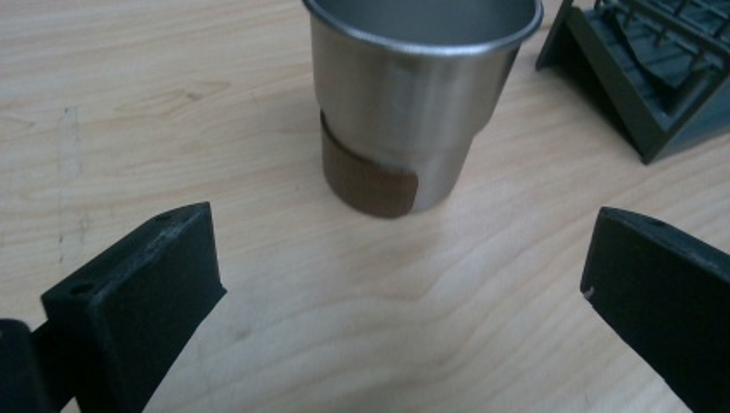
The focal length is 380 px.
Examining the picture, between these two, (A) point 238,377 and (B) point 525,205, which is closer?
(A) point 238,377

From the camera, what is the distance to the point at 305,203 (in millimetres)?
172

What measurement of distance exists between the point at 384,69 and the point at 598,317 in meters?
0.126

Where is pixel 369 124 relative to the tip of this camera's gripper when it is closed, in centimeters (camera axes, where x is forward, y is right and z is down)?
(1.4, -0.8, -3.5)

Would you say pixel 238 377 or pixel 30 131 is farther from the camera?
pixel 30 131

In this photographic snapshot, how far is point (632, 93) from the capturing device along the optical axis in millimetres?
194

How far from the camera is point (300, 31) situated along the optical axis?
25.8 centimetres

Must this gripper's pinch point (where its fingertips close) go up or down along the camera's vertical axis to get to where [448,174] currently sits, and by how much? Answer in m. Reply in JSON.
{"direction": "up", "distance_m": 0.021}

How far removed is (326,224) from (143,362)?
0.354 ft

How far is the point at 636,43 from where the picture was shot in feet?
0.687

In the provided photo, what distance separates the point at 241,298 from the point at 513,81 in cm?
20.5

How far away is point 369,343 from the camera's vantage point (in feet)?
0.449

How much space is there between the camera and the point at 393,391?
0.128 metres

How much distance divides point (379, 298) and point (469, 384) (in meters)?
0.044

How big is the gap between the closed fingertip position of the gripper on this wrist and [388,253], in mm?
47

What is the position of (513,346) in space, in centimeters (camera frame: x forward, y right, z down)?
(13.9, 5.5, 5.2)

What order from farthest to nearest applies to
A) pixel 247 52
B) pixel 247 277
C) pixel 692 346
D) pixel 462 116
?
pixel 247 52
pixel 247 277
pixel 462 116
pixel 692 346

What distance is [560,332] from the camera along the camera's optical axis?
143 millimetres

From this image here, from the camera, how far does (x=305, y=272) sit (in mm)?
152

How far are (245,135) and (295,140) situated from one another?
2.7 cm

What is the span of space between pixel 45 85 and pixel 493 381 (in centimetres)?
27.5

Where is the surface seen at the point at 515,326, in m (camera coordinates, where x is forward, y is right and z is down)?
(0.143, 0.058, 0.046)

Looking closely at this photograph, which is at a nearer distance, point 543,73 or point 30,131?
point 30,131

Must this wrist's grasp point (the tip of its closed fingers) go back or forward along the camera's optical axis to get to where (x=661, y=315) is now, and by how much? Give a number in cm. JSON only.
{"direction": "back", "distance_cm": 4.6}

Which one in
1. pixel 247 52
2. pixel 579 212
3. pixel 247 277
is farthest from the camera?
pixel 247 52

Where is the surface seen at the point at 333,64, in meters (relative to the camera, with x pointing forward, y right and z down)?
(0.118, -0.010, -0.045)

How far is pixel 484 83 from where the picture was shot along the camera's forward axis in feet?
0.375
